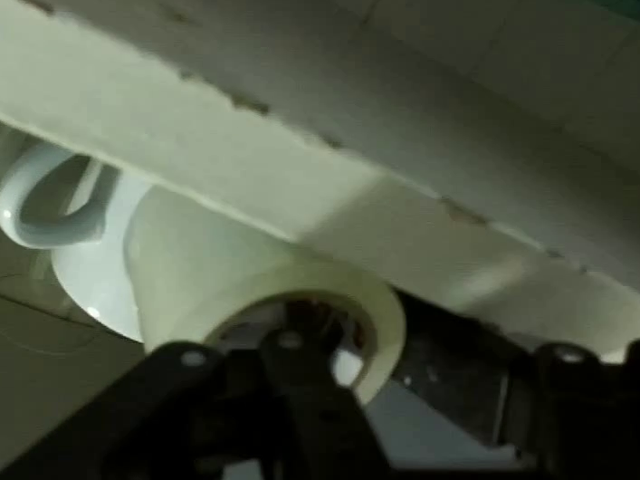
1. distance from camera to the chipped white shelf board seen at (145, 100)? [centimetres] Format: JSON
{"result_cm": 10}
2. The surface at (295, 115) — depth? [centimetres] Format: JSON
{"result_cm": 12}
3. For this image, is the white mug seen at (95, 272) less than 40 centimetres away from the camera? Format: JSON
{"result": true}
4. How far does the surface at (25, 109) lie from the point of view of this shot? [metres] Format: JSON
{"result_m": 0.10}
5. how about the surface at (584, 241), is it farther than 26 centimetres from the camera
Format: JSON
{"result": false}
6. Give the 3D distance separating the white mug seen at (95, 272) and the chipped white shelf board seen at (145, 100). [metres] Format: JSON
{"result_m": 0.14}
